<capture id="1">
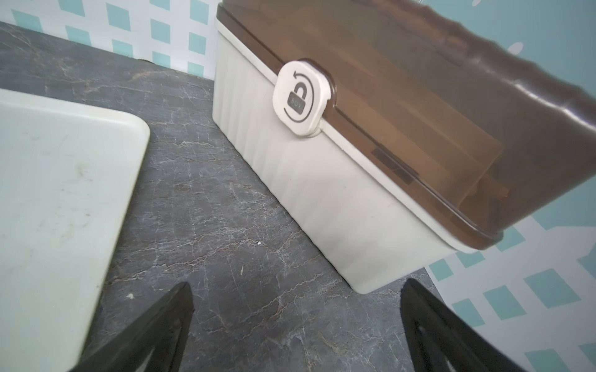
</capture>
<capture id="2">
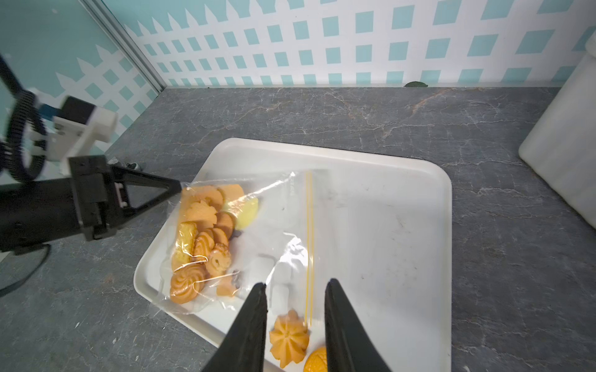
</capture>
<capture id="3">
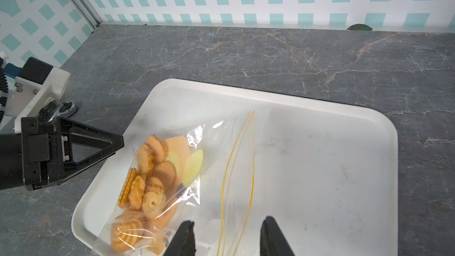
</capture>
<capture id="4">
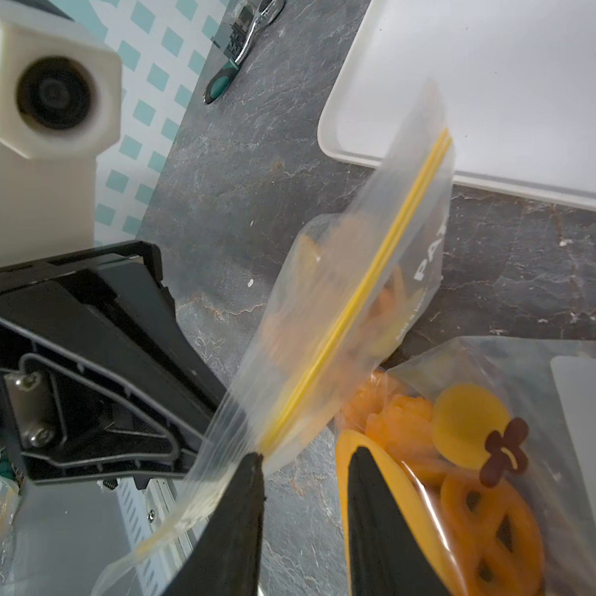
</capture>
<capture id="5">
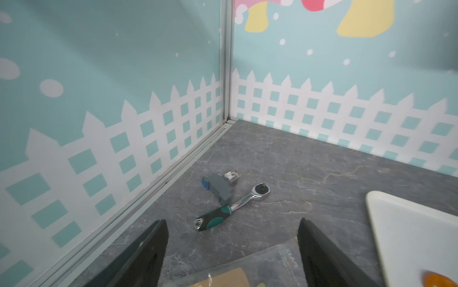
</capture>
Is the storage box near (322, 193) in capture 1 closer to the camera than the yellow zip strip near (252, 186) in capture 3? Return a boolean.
true
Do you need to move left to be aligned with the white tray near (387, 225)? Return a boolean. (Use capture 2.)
false
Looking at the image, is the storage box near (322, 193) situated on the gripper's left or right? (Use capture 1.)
right
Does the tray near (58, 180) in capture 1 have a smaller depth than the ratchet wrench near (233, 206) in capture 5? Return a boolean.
true
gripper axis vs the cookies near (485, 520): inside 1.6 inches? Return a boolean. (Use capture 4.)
false
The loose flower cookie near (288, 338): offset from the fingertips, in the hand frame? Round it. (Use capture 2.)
left by 0 inches, down by 6 inches, forward by 2 inches
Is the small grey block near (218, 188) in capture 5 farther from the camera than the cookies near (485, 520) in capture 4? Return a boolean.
true
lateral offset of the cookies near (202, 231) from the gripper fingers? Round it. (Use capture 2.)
left by 5 inches
